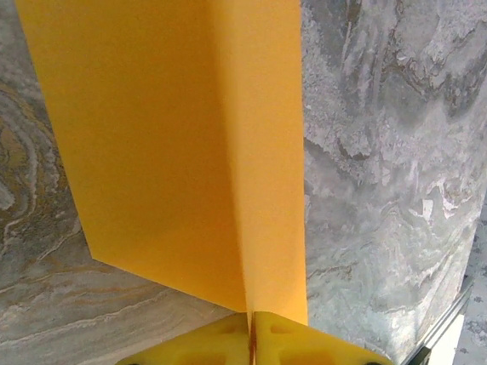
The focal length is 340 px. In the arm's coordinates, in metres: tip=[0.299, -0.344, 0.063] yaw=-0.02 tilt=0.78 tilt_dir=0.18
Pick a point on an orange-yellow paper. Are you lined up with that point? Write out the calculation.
Orange-yellow paper: at (173, 97)
Going straight down, the gripper lands at: (165, 271)
Gap right in the image ≈ -0.014 m (measured parallel to the ground, though from here the point appears right of the landing spot)
Gap up in the image ≈ 0.063 m
Image right, in the arm's axes = (cos(yaw), sin(yaw)) = (cos(-0.02), sin(-0.02)) = (1.000, -0.020)
Image up, in the arm's axes = (-sin(yaw), cos(yaw)) = (0.020, 1.000)
Move = gap right × image right + gap up × image up = -0.014 × (1.000, -0.020) + 0.063 × (0.020, 1.000) = (-0.013, 0.063) m
Goal = tip + move = (0.299, -0.344) + (-0.013, 0.063) = (0.286, -0.281) m
Distance to move = √((-0.013)² + 0.063²) = 0.064 m
Lined up (within 0.02 m)? 0.064 ≥ 0.02, so no
